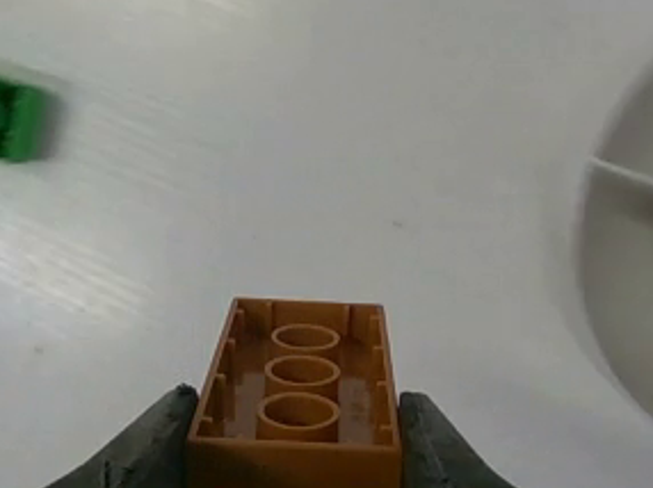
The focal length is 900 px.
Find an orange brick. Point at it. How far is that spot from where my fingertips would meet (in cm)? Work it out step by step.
Where the fingertips would meet: pixel (296, 410), depth ≈ 14.9 cm
Orange brick: pixel (297, 377), depth ≈ 15.6 cm
Forward = object depth - fingertip depth = 15.6 - 14.9 = 0.7 cm
Right of the fingertips ≈ 0.0 cm
Down from the fingertips ≈ -0.5 cm
Total distance = √(forward² + right² + down²) = √(0.7² + 0.0² + (-0.5)²) = 0.9 cm
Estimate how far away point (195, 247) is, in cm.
37.0
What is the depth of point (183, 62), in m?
0.359
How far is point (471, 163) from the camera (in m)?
0.356
